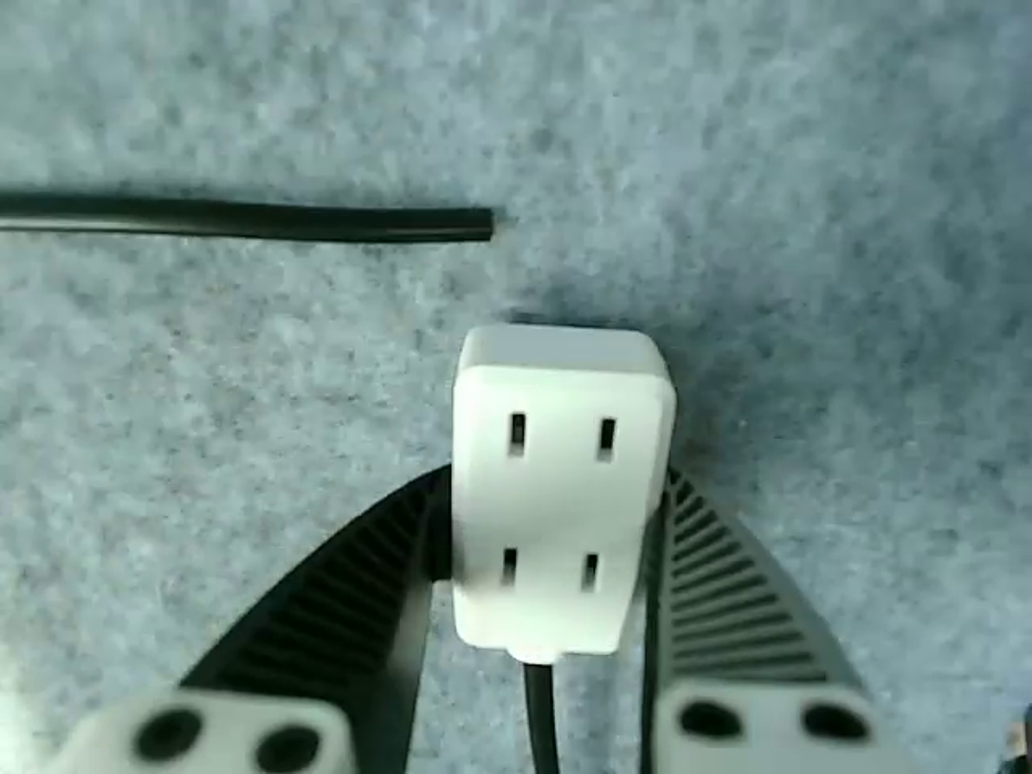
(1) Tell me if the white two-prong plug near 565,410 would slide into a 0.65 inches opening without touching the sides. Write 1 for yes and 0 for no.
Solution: 0
